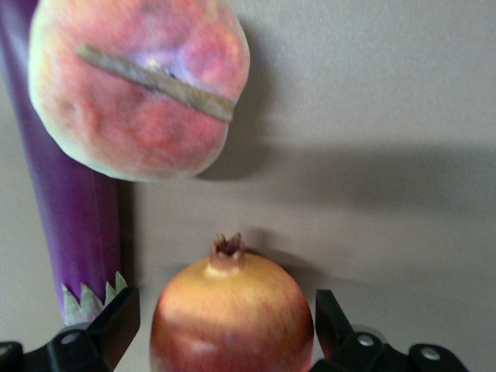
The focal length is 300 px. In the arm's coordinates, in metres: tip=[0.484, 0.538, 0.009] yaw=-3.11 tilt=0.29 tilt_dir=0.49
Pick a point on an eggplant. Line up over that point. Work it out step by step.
Eggplant: at (74, 210)
Where the gripper would land: (237, 282)
Error right in the image ≈ -0.076 m
Error up in the image ≈ 0.049 m
Image right, in the arm's axes = (cos(yaw), sin(yaw)) = (cos(-3.11), sin(-3.11)) = (-1.000, -0.032)
Image up, in the arm's axes = (-sin(yaw), cos(yaw)) = (0.032, -1.000)
Move = error right × image right + error up × image up = -0.076 × (-1.000, -0.032) + 0.049 × (0.032, -1.000) = (0.078, -0.047) m
Goal = tip + move = (0.484, 0.538) + (0.078, -0.047) = (0.562, 0.491) m
Distance to move = √(0.078² + (-0.047)²) = 0.091 m
Already lined up (within 0.02 m)? 0.091 ≥ 0.02, so no
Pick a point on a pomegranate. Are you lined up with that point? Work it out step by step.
Pomegranate: at (231, 318)
Where the gripper would land: (237, 282)
Error right in the image ≈ 0.016 m
Error up in the image ≈ 0.022 m, after correcting for the viewing angle (in raw pixels, the point is below the landing spot)
Image right, in the arm's axes = (cos(yaw), sin(yaw)) = (cos(-3.11), sin(-3.11)) = (-1.000, -0.032)
Image up, in the arm's axes = (-sin(yaw), cos(yaw)) = (0.032, -1.000)
Move = error right × image right + error up × image up = 0.016 × (-1.000, -0.032) + 0.022 × (0.032, -1.000) = (-0.015, -0.023) m
Goal = tip + move = (0.484, 0.538) + (-0.015, -0.023) = (0.469, 0.515) m
Distance to move = √((-0.015)² + (-0.023)²) = 0.027 m
Lined up (within 0.02 m)? 0.027 ≥ 0.02, so no
